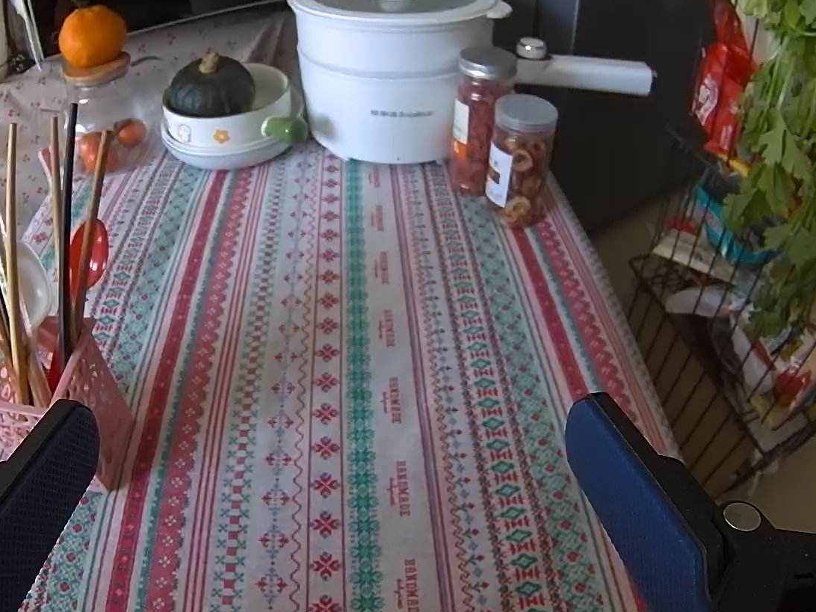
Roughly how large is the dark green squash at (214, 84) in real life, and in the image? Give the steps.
Actual size ≈ 9.9 cm
Opposite edges: (170, 84), (254, 84)
Apparent size = 254 − 170 = 84 px
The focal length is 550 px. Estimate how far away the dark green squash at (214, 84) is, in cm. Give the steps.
Depth = focal length × actual size ÷ apparent size = 550 × 9.9 ÷ 84 = 64.8 cm
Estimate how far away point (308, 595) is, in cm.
27.0
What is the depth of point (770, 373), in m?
0.41
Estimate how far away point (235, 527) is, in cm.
31.0
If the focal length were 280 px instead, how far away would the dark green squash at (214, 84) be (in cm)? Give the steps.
Depth = focal length × actual size ÷ apparent size = 280 × 9.9 ÷ 84 = 33.0 cm
